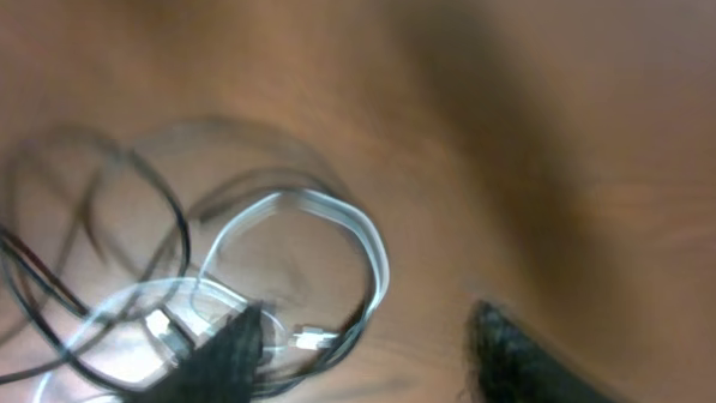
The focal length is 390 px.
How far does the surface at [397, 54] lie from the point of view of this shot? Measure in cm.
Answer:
34.0 centimetres
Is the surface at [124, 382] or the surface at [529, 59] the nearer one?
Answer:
the surface at [124, 382]
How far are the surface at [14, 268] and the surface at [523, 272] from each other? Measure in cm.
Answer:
40.9 centimetres
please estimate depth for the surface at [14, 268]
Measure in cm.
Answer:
28.0 centimetres
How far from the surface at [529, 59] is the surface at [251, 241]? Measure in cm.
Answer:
30.4 centimetres
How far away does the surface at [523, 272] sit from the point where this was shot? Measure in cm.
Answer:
35.9 centimetres
